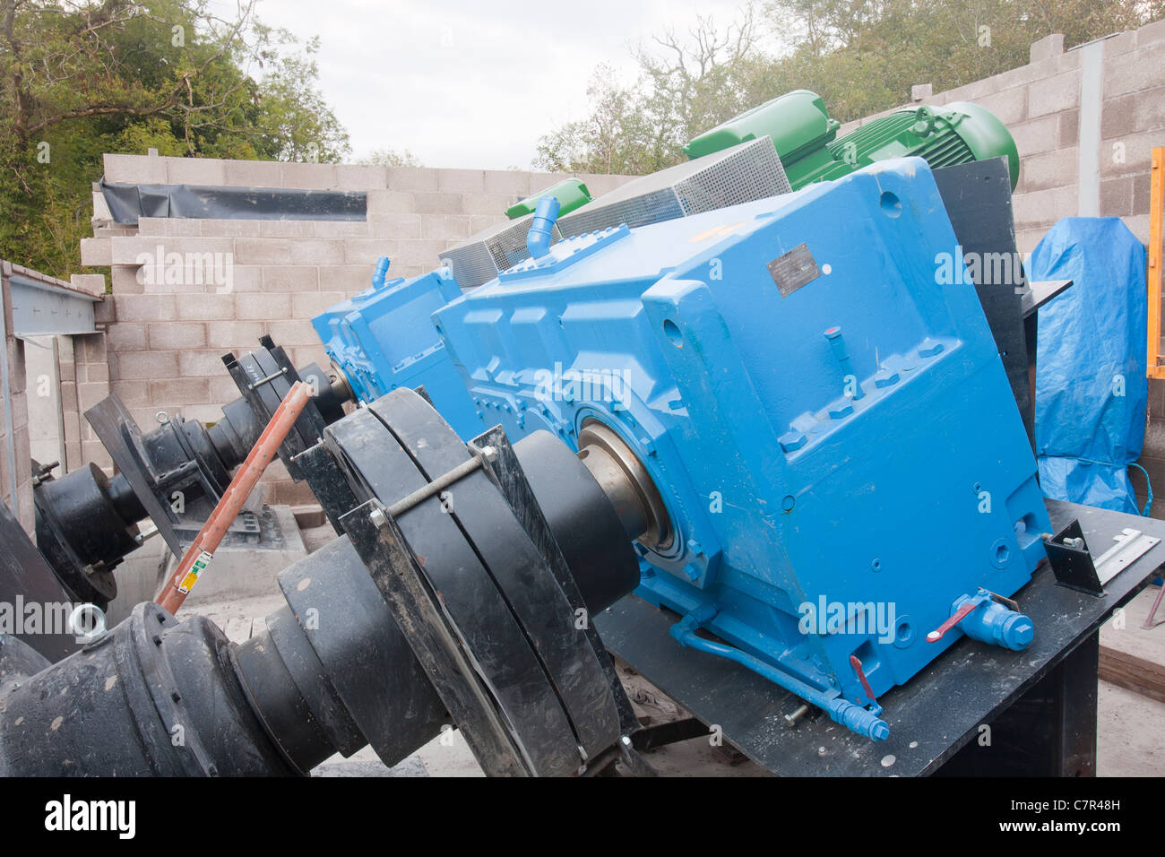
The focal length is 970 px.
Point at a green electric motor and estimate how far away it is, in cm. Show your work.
Position in the image: (866, 142)
Edges: (694, 139), (1014, 143)
Apparent span = √((1014 − 694)² + (143 − 139)²) = 320 px
Physical span ≈ 111.7 cm
Distance = focal length × physical span / apparent span = 970 × 111.7 / 320 = 338.6 cm
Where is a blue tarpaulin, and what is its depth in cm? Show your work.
Position in the image: (1091, 361)
Edges: (1088, 504), (1091, 217)
Apparent span = √((1091 − 1088)² + (504 − 217)²) = 287 px
Physical span ≈ 127.1 cm
Distance = focal length × physical span / apparent span = 970 × 127.1 / 287 = 429.6 cm
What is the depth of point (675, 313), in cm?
196.5
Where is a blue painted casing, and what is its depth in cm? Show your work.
Position in the image: (757, 415)
Edges: (396, 281), (1043, 549)
Apparent span = √((1043 − 396)² + (549 − 281)²) = 700 px
Physical span ≈ 156.8 cm
Distance = focal length × physical span / apparent span = 970 × 156.8 / 700 = 217.3 cm
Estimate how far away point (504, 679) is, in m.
1.818
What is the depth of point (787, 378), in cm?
209.1
